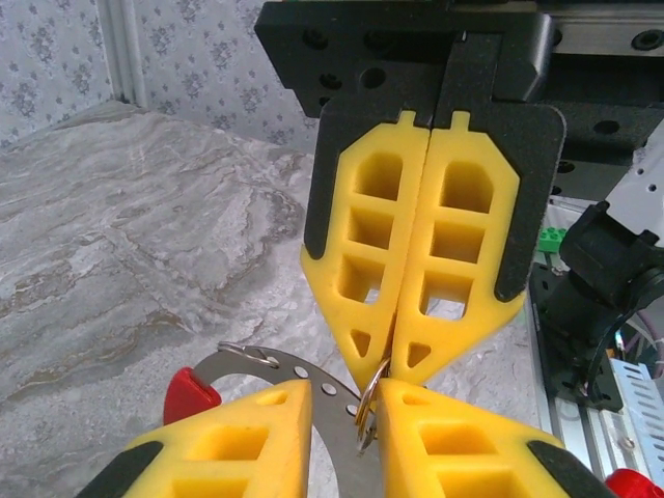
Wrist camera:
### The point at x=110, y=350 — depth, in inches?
The point at x=110, y=350 sits about 13.6 inches away.

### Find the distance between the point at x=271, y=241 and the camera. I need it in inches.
19.3 inches or so.

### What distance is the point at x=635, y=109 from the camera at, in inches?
3.9 inches from the camera.

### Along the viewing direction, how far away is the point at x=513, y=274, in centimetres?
8.4 centimetres.

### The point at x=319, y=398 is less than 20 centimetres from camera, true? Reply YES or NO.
YES

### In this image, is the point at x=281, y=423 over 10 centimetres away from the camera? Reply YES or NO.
NO

